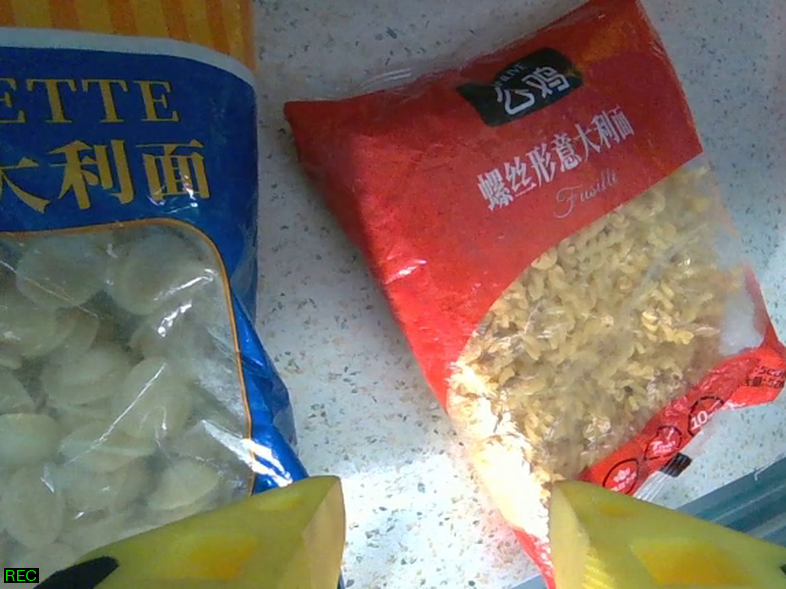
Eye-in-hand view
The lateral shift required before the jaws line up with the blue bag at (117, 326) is nine centimetres to the left.
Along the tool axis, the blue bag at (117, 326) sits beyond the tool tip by six centimetres.
